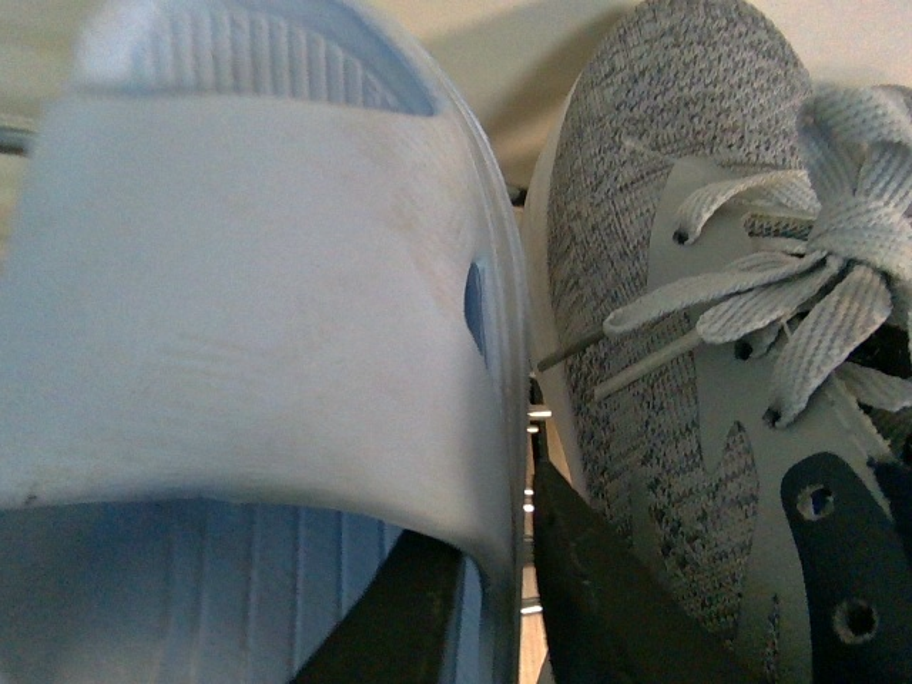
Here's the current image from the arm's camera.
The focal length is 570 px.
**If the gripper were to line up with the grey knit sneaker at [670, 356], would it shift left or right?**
Right.

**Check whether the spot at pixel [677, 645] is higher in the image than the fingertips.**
No.

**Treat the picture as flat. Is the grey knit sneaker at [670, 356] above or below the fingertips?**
Above.

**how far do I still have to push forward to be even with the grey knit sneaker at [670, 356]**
0.4 in.

